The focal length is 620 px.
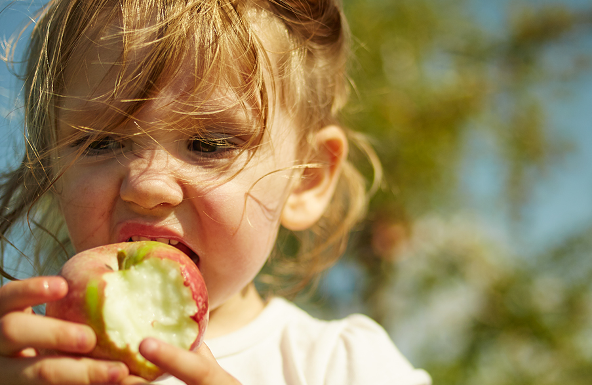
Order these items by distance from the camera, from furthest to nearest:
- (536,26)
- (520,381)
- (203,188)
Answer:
(536,26)
(520,381)
(203,188)

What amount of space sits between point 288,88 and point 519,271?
2.78 metres

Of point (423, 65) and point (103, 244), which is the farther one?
point (423, 65)

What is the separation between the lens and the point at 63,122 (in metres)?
1.12

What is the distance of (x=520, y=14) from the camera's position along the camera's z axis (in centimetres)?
410

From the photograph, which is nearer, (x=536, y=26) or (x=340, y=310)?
(x=340, y=310)

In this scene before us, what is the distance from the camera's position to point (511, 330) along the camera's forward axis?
11.6 feet

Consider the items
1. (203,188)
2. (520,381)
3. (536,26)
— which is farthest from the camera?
(536,26)

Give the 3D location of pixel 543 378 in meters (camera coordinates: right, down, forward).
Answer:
(1.43, 1.07, 3.46)

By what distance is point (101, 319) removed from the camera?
30.7 inches

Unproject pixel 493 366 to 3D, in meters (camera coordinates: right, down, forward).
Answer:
(1.15, 1.01, 3.47)

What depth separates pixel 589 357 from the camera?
3553 millimetres

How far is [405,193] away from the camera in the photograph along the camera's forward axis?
3.47m

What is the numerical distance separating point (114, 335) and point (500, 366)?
124 inches

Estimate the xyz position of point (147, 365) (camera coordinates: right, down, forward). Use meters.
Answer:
(-0.19, 0.22, 0.79)

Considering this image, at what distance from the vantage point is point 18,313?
746mm

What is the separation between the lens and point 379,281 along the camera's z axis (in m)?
3.44

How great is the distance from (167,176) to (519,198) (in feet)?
10.6

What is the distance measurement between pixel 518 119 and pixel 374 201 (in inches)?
48.6

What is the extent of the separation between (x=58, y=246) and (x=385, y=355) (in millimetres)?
758

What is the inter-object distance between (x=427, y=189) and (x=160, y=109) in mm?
2638

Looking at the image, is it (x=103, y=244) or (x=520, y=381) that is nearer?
(x=103, y=244)

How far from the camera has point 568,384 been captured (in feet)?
11.4
